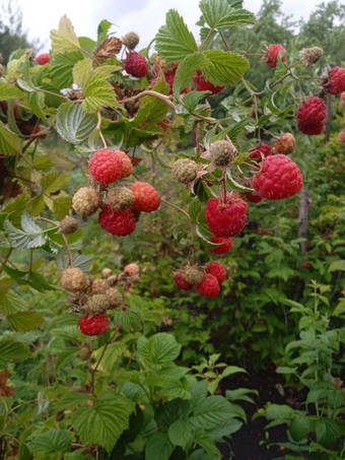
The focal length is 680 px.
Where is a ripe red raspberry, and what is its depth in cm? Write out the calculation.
Location: (278, 178)
Opposite edges: (255, 189), (298, 169)
Size in the image = sqrt((298 - 255)**2 + (189 - 169)**2) = 47 px
Physical size ~ 2.1 cm
Depth = focal length * physical size / size in the image = 680 * 2.1 / 47 = 30.4 cm
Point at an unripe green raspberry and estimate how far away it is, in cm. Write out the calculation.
Location: (86, 201)
Opposite edges: (75, 211), (97, 191)
Size in the image = sqrt((97 - 75)**2 + (211 - 191)**2) = 30 px
Physical size ~ 1.3 cm
Depth = focal length * physical size / size in the image = 680 * 1.3 / 30 = 29.5 cm
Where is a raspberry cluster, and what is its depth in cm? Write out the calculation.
Location: (117, 195)
Opposite edges: (94, 153), (133, 231)
Size in the image = sqrt((133 - 94)**2 + (231 - 153)**2) = 87 px
Physical size ~ 3.9 cm
Depth = focal length * physical size / size in the image = 680 * 3.9 / 87 = 30.5 cm
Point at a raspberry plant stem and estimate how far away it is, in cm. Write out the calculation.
Location: (191, 226)
Opposite edges: (162, 198), (194, 262)
Size in the image = sqrt((194 - 162)**2 + (262 - 198)**2) = 72 px
Physical size ~ 4.0 cm
Depth = focal length * physical size / size in the image = 680 * 4.0 / 72 = 37.8 cm
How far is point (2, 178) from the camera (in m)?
0.412
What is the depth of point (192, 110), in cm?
29.5
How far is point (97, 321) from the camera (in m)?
0.366
